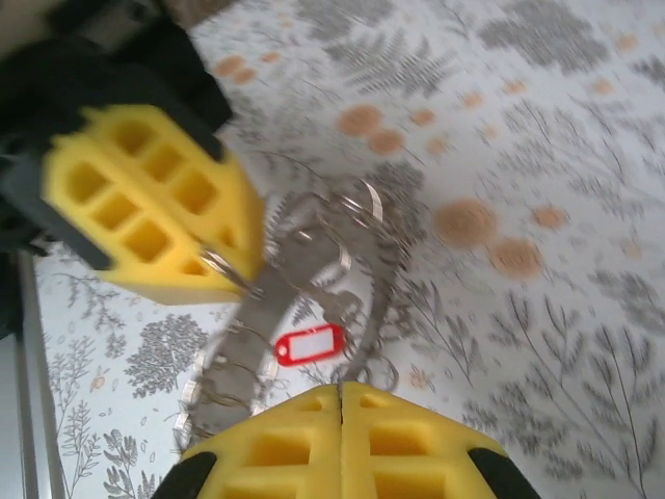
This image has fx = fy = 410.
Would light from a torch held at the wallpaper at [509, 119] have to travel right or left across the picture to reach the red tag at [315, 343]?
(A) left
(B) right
(A) left
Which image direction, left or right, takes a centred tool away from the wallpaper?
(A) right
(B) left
(B) left
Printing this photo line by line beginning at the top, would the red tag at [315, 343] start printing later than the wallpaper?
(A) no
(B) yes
(B) yes
